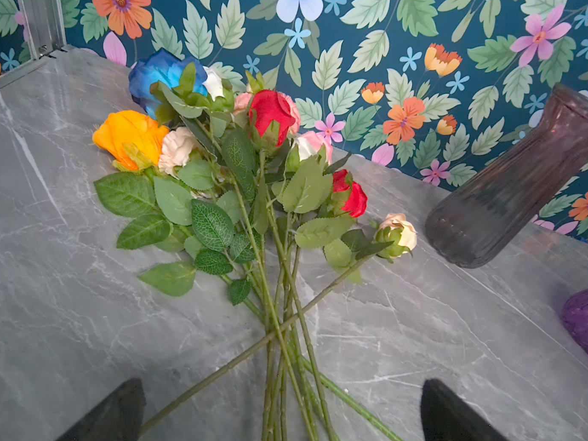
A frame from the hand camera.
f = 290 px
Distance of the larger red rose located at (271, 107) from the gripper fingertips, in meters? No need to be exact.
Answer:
approx. 0.27 m
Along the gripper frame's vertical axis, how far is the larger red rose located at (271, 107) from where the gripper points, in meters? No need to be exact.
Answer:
up: 0.06 m
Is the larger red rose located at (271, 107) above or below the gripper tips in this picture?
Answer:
above
